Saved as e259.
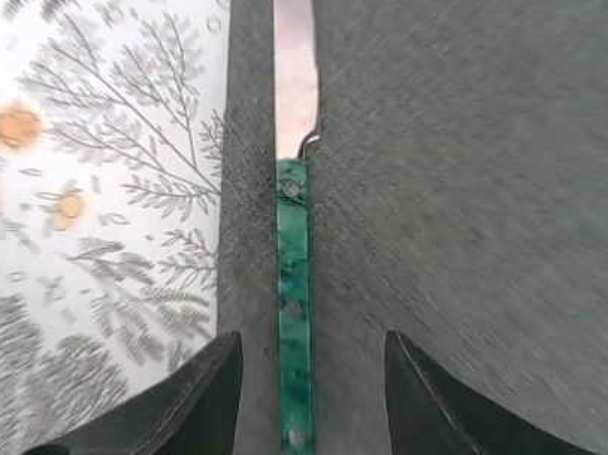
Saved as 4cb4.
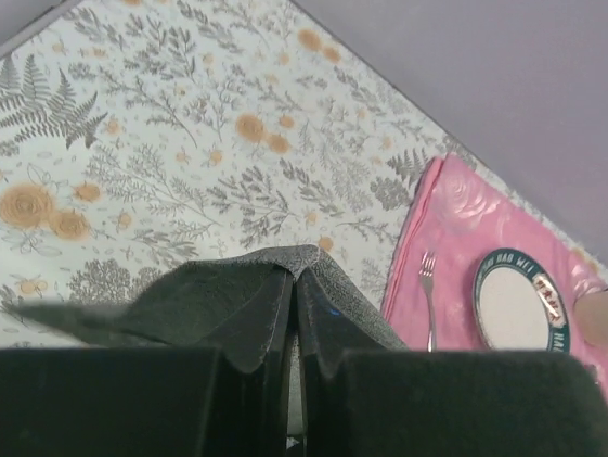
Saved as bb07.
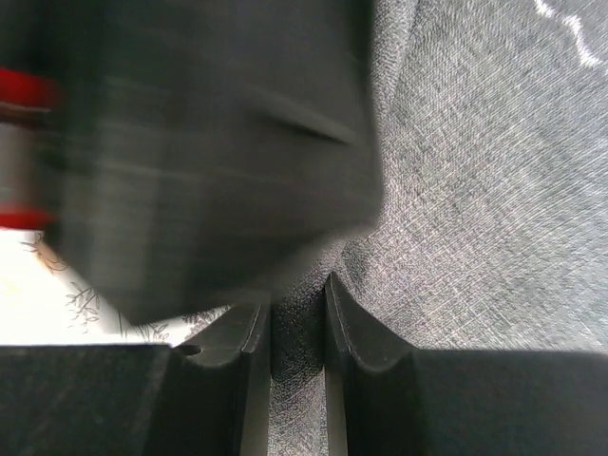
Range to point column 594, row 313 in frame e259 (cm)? 20.7
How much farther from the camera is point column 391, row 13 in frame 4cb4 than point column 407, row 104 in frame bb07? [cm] 48.1
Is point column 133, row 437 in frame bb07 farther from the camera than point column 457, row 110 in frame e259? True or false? false
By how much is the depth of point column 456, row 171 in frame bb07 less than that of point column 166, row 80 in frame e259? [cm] 11.0
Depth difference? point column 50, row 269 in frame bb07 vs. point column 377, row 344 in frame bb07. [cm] 10.7
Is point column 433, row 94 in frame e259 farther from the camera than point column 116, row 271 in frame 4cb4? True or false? false
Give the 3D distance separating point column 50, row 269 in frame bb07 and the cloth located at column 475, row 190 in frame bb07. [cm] 20.0
